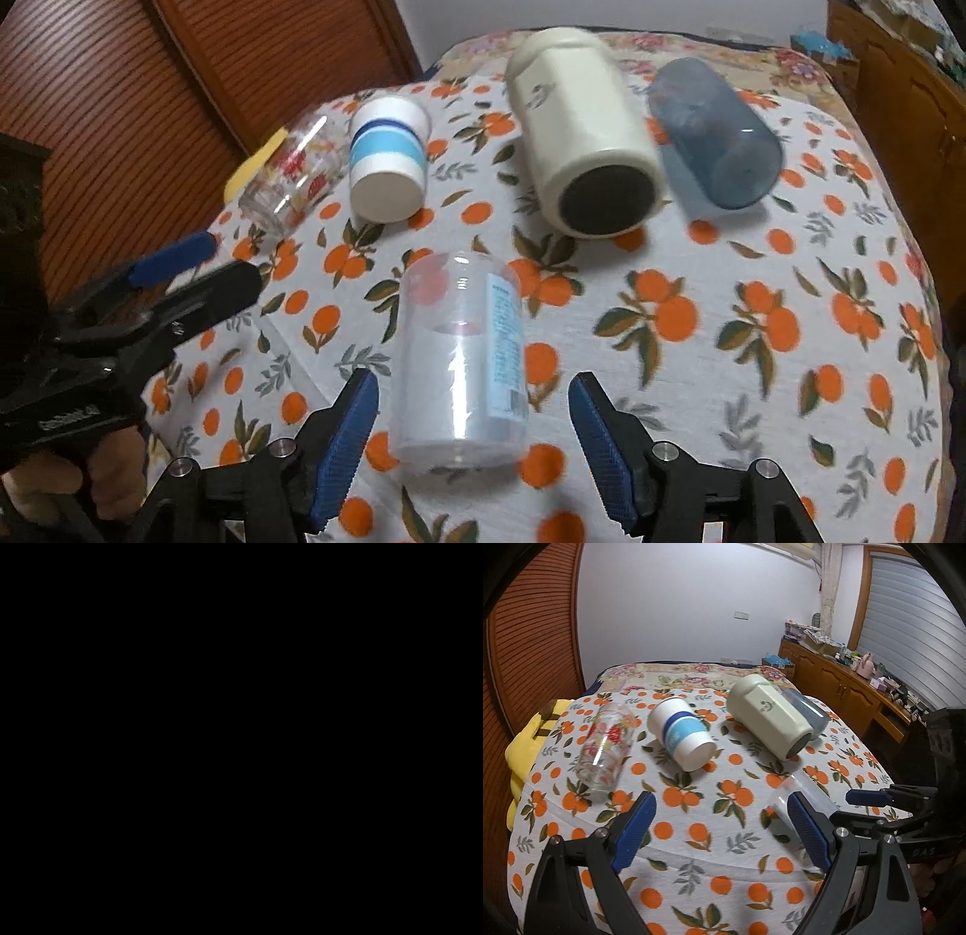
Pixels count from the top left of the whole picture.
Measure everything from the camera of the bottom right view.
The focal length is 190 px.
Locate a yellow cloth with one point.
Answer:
[528, 739]

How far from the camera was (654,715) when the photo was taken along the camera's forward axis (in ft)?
0.753

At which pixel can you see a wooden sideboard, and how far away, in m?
(846, 688), 1.272 m

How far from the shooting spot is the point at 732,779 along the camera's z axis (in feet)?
0.785

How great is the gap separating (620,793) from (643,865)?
3.67 inches

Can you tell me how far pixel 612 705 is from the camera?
0.218 m

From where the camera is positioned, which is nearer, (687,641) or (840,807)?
(840,807)

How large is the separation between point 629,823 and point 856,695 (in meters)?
1.627

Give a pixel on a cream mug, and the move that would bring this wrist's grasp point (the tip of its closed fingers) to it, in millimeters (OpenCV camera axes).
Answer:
[770, 718], offset (66, -70, 123)

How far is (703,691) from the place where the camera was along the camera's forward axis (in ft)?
1.358

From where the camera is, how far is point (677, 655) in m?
1.941

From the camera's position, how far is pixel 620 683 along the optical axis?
91.8 centimetres

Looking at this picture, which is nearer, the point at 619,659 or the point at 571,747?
the point at 571,747

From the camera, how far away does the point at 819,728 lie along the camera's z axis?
0.308 meters

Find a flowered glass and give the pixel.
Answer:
(606,745)

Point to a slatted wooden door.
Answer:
(535, 633)

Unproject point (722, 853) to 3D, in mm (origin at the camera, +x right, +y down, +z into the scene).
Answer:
(0, 111, 163)

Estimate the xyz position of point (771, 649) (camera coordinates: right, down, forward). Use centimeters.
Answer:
(62.0, -121.8, 214.8)

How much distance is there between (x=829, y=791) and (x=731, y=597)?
85.32 inches

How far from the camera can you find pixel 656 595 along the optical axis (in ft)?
4.543

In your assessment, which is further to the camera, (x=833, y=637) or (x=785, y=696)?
(x=833, y=637)

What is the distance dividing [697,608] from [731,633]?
20.24 inches
